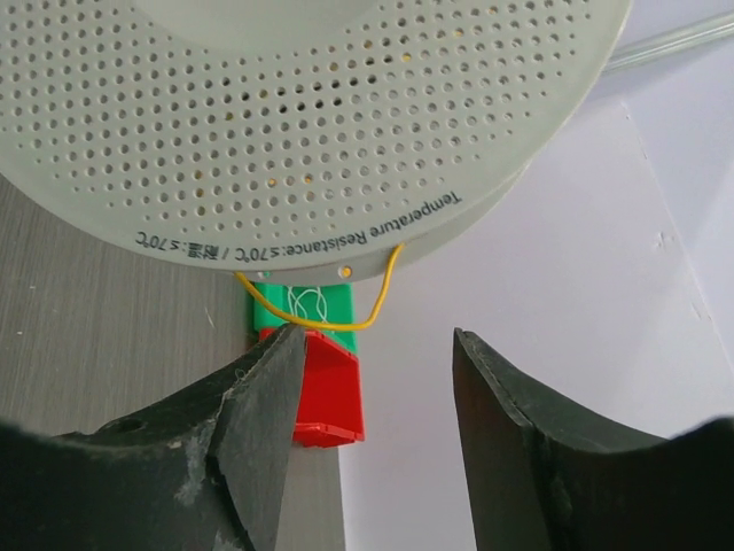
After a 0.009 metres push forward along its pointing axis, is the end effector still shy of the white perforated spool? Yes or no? Yes
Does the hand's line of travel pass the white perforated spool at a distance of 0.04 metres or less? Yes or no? No
